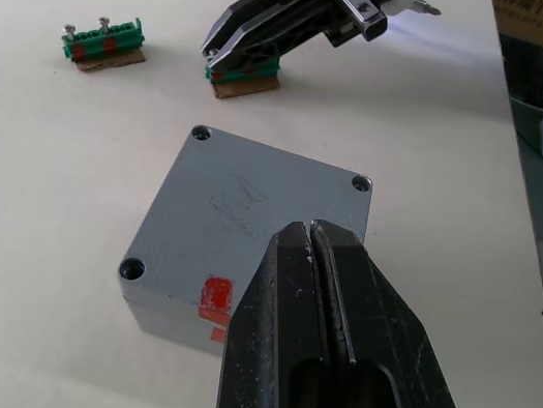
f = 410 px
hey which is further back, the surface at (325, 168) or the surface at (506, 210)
the surface at (506, 210)
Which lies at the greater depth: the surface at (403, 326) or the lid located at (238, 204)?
the lid located at (238, 204)
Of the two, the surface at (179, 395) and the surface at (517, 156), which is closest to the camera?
the surface at (179, 395)
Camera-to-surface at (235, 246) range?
140 mm
